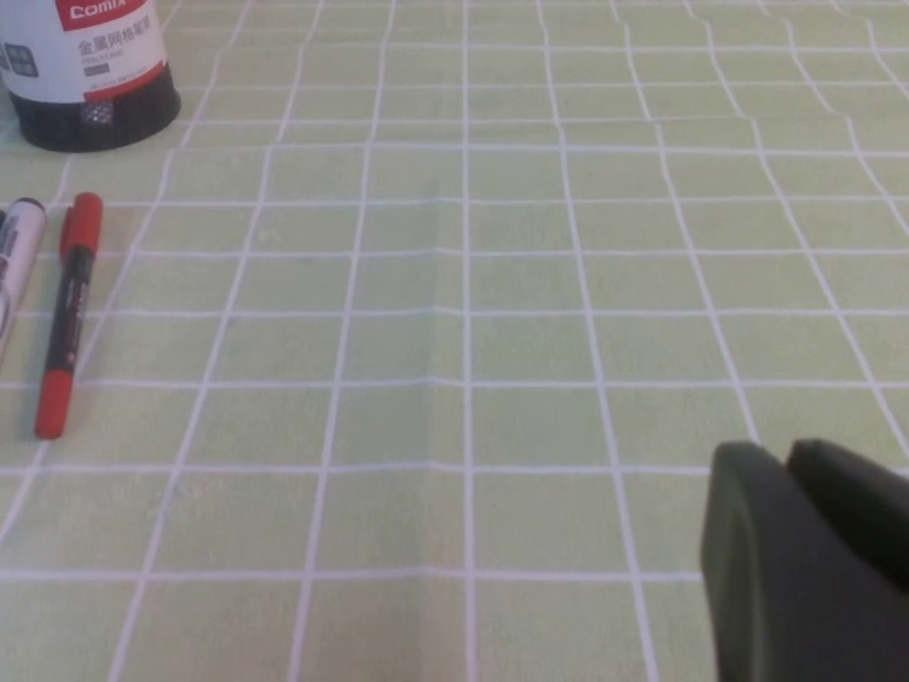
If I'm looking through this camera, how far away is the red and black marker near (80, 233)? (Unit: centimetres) 37.4 centimeters
